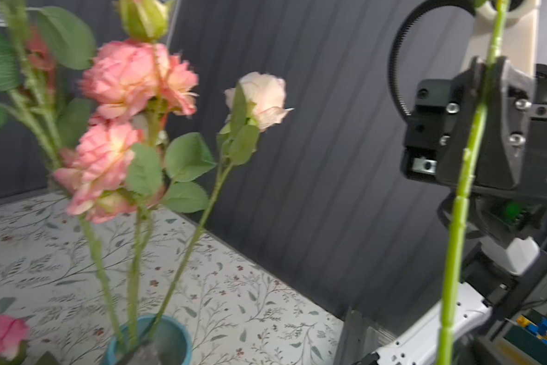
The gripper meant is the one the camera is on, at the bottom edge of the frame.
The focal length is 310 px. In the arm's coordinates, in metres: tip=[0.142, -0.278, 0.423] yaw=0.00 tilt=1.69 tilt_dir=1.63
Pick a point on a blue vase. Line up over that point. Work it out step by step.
Blue vase: pixel (170, 341)
Spot straight below the gripper: below the picture
Error right in the picture ≈ -0.062 m
Error up in the picture ≈ 0.176 m
Picture right, in the arm's axes = (cos(yaw), sin(yaw)) = (cos(0.00), sin(0.00)) = (1.000, 0.000)
Picture up, in the arm's axes = (-sin(yaw), cos(yaw)) = (0.000, 1.000)
Move = error right × picture right + error up × picture up = -0.062 × (1.000, 0.000) + 0.176 × (0.000, 1.000) = (-0.062, 0.176) m
New position = tip + move = (0.142, -0.278) + (-0.062, 0.176) = (0.080, -0.102) m
Length of the move = √((-0.062)² + 0.176²) = 0.187 m
Lined up before moving (within 0.02 m)? 0.187 ≥ 0.02, so no
